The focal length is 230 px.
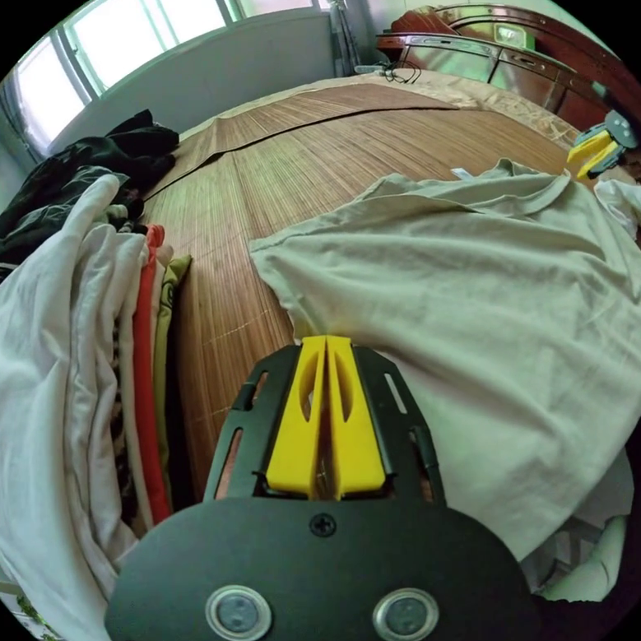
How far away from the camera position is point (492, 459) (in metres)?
0.11

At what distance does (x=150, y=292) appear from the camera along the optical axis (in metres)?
0.21

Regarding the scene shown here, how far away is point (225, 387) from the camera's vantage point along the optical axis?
197 millimetres

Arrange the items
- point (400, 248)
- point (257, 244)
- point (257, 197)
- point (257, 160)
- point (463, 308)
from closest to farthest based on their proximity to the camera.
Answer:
point (463, 308) → point (400, 248) → point (257, 244) → point (257, 197) → point (257, 160)

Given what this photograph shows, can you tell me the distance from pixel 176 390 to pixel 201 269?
0.16m

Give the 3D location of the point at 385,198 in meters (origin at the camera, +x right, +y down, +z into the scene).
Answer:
(0.077, -0.149, 0.255)

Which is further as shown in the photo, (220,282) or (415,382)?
(220,282)

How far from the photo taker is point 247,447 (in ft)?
0.21

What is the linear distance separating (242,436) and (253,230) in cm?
29.0

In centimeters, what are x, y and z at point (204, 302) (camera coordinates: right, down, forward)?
(-13.8, -2.3, 25.6)

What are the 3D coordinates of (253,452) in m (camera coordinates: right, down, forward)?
(-0.022, 0.041, 0.063)

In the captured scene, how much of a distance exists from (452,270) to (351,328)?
121 mm

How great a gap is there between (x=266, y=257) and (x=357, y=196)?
15.4cm

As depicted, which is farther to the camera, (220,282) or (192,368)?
(220,282)

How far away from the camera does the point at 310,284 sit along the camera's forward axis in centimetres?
22.4

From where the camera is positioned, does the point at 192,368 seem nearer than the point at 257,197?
Yes

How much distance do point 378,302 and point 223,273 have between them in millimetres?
191

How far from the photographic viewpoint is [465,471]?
4.57 inches

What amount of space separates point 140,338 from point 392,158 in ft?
1.50

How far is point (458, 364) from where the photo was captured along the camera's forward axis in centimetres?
15.1

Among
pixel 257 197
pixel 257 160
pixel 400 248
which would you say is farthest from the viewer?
pixel 257 160

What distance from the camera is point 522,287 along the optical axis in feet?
0.59

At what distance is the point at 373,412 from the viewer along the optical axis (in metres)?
0.08
